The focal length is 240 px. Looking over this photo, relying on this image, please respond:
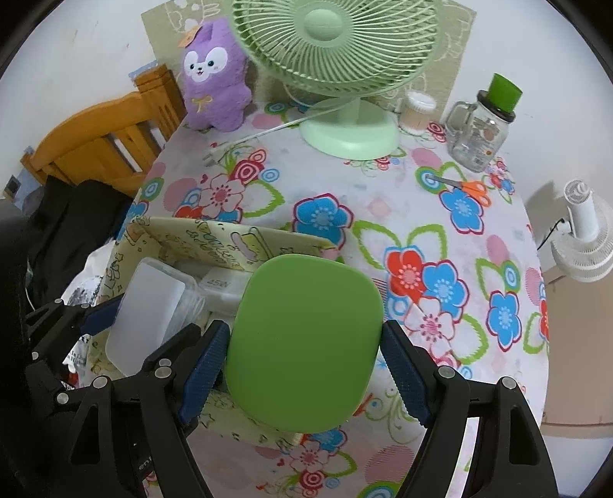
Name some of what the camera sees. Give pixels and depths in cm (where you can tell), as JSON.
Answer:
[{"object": "flowered tablecloth", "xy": [384, 214], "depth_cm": 29.6}, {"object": "green fan", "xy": [345, 129], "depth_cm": 34.1}, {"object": "white fan", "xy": [585, 233]}, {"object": "clear box", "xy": [149, 306]}, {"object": "cotton swab tub", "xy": [417, 113], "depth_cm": 33.3}, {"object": "purple plush toy", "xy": [216, 83], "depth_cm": 30.0}]

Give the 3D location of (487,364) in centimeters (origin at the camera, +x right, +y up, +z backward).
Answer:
(22.6, -13.9, -20.5)

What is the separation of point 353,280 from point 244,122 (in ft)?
1.316

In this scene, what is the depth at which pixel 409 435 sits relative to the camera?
0.179 m

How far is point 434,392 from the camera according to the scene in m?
0.061

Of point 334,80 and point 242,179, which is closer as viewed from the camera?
point 334,80

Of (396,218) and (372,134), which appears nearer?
(396,218)

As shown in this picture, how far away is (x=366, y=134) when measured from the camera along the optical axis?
1.111 feet

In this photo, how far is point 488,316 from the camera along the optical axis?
0.231 meters

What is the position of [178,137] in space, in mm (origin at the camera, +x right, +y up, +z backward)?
(-254, 227, -390)

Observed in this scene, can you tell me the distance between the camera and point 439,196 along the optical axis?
311 mm

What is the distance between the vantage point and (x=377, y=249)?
0.901 feet

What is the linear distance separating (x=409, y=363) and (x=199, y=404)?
8.2 centimetres

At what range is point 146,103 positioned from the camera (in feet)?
1.173

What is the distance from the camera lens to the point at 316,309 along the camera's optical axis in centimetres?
11.3

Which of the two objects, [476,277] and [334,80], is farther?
[476,277]

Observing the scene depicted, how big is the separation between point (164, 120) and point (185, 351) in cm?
54.0

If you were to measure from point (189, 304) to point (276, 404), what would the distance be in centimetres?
8.4
